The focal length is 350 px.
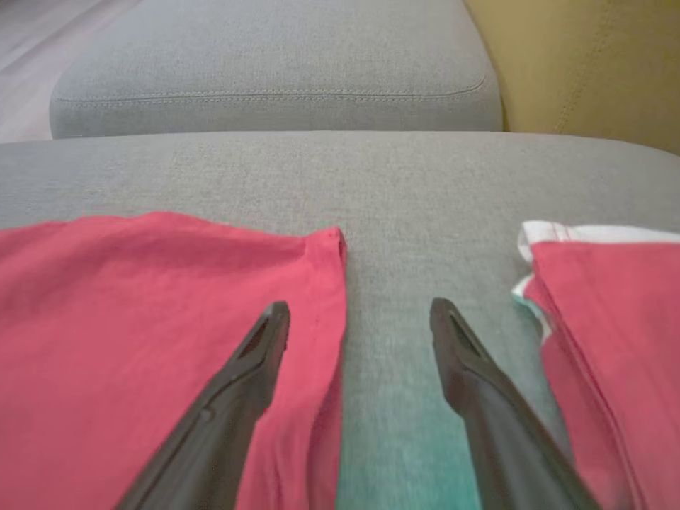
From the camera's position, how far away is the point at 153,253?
15.8 centimetres

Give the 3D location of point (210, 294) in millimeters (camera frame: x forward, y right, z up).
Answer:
(150, -55, -17)

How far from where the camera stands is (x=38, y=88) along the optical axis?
1.218 metres

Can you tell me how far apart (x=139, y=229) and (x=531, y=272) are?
17.9 cm

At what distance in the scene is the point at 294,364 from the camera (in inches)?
4.88

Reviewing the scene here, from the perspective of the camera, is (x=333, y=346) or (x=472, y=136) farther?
(x=472, y=136)

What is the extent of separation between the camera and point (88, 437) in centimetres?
11.6

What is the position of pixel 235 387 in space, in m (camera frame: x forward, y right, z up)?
(0.075, -0.023, -0.029)

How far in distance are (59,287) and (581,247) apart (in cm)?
21.7

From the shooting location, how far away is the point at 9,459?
4.42 inches

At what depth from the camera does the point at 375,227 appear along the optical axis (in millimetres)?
183

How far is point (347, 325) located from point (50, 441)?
4.42 inches

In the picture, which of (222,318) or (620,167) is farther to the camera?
(620,167)

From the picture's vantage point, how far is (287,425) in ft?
0.353

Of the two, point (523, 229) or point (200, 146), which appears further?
point (200, 146)

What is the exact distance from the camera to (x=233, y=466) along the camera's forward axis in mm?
66

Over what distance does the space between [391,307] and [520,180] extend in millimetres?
128

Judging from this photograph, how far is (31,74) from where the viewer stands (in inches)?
51.34

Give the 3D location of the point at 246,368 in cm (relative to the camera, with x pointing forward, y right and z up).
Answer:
(8.0, -2.2, -2.7)

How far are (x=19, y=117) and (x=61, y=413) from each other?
140.7 centimetres

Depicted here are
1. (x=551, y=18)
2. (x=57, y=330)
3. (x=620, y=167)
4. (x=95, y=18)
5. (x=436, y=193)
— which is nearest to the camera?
(x=57, y=330)

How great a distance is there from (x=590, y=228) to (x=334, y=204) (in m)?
0.123

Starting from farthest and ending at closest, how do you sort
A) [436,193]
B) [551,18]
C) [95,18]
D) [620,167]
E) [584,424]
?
[95,18], [551,18], [620,167], [436,193], [584,424]
